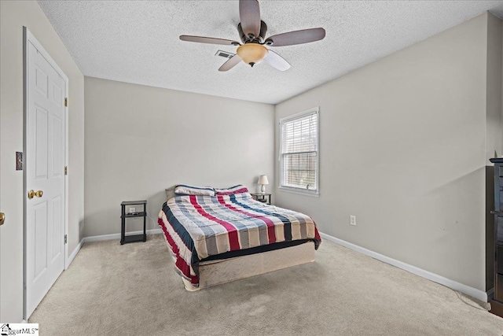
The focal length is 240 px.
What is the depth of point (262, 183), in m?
4.879
